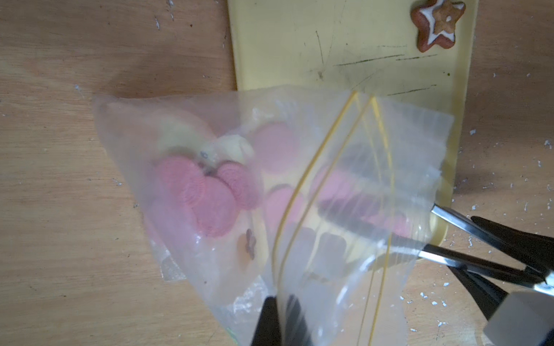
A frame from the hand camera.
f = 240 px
Compared with the surface at [539, 34], is the surface at [66, 27] farther from the camera?
No
need distance the surface at [539, 34] to the surface at [182, 285]
44.8 cm
What's the camera's distance to the surface at [182, 285]?
23.9 cm
Pick the nearer of the surface at [81, 132] and the surface at [392, 306].
The surface at [81, 132]
Say the depth of the surface at [120, 76].
18.1 cm
How far is the surface at [547, 131] from where the picture was taken?
30.1 cm
